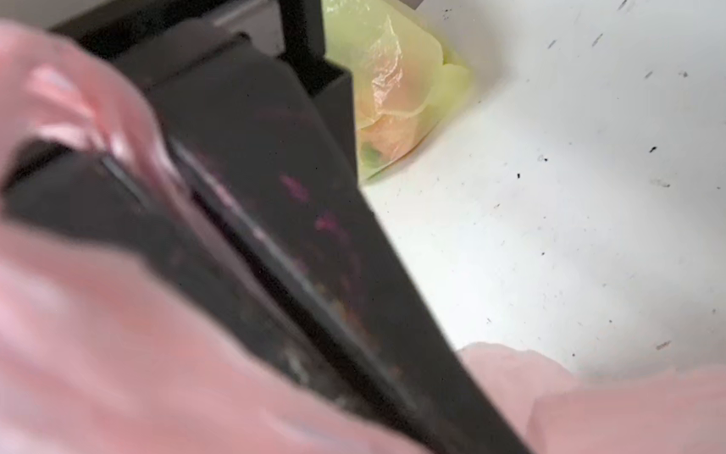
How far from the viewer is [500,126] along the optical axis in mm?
485

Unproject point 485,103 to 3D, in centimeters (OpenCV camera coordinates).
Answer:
(10.8, -9.9, 50.9)

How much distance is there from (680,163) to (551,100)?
121 mm

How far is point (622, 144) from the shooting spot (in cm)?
40.8

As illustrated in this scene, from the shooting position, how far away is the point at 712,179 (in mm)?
358

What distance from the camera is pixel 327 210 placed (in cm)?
6.6

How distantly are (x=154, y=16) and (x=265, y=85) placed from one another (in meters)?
0.03

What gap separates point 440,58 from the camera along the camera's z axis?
1.622ft

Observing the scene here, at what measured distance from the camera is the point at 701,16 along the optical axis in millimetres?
426

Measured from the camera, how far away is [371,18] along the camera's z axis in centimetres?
46.6

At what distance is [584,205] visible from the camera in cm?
40.0

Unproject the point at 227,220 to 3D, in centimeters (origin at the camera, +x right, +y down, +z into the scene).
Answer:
(-1.5, 0.0, 6.2)

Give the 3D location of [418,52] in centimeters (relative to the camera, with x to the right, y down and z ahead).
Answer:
(4.5, -13.2, 47.9)

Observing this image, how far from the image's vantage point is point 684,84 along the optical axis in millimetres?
405
